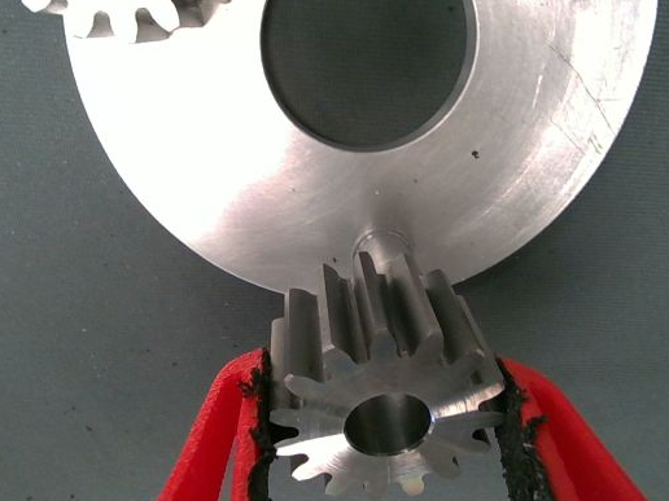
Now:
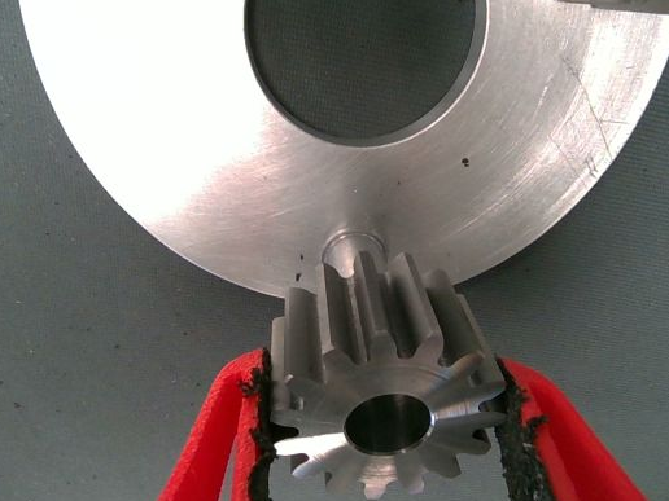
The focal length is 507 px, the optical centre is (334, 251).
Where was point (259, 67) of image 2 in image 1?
[278, 91]
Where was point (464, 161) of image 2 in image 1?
[474, 153]
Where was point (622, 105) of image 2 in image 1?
[616, 83]
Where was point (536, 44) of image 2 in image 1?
[525, 38]
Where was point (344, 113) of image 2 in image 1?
[358, 124]
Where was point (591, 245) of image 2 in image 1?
[610, 221]
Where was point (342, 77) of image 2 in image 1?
[353, 91]
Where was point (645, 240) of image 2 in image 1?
[662, 210]
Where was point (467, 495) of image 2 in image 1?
hidden
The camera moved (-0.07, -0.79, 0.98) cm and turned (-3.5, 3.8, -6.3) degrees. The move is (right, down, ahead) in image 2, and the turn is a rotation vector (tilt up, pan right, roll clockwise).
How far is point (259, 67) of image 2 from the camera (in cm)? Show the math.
In image 1: (278, 91)
Lens distortion: small
Without the rotation = (278, 91) rotated by (3.5, -3.8, 6.3) degrees = (262, 47)
Disparity in y = 47 - 67 = -20 px
Pixels from centre = 47 - 251 = -204 px
Depth = (focal length × move down - pixels from centre × move ahead) / disparity = (507 × (-0.79) - (-204) × 0.98) / (-20) = (-400.53 - (-199.92)) / (-20) = -200.61 / (-20) = 10.0 cm
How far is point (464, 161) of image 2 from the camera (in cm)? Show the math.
In image 1: (474, 153)
Lens distortion: small
Without the rotation = (474, 153) rotated by (3.5, -3.8, 6.3) degrees = (451, 137)
Disparity in y = 137 - 161 = -24 px
Pixels from centre = 137 - 251 = -114 px
Depth = (focal length × move down - pixels from centre × move ahead) / disparity = (507 × (-0.79) - (-114) × 0.98) / (-24) = (-400.53 - (-111.72)) / (-24) = -288.81 / (-24) = 12.0 cm
